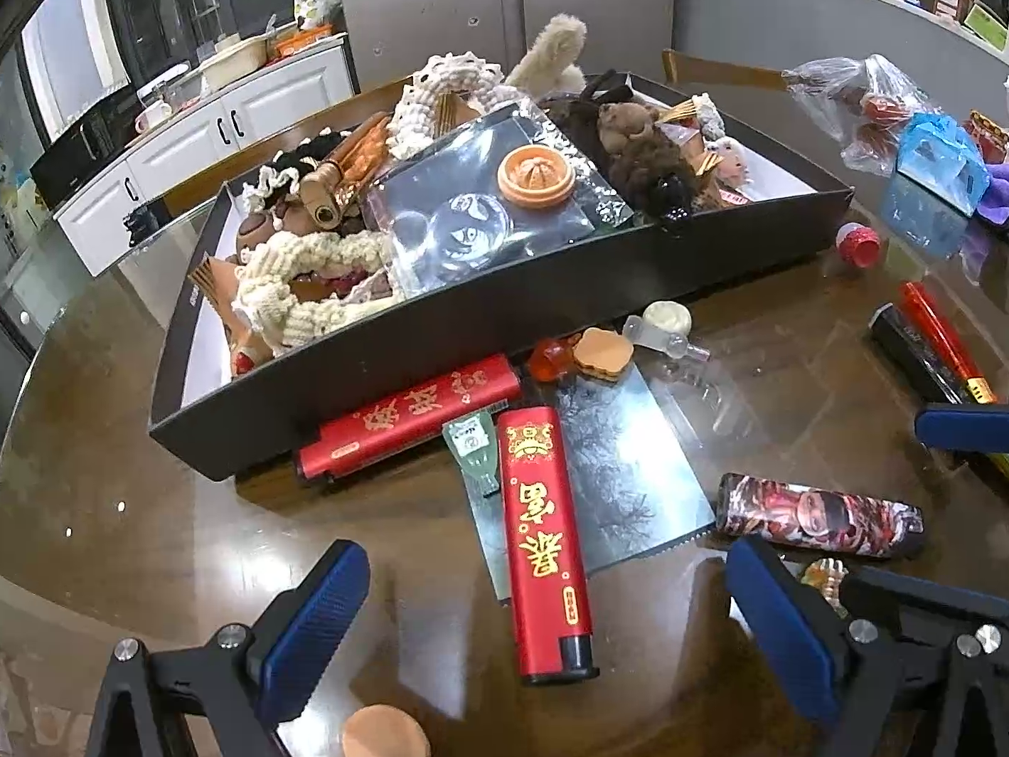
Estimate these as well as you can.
Q: From the camera's view, can you rule out the small round cream disc located at 385,741 being to the right of the red lighter located at 547,571? Return JSON.
A: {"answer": "yes"}
Q: A scan reads the image's pixels row by row starting from the bottom. Which does it reach first, the small round cream disc located at 385,741 or the red lighter located at 547,571? Return JSON.
A: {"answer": "the small round cream disc"}
Q: To slide the red lighter located at 547,571 away from the small round cream disc located at 385,741, which way do I push it, right or left, from the camera's view? Return JSON.
A: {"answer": "right"}
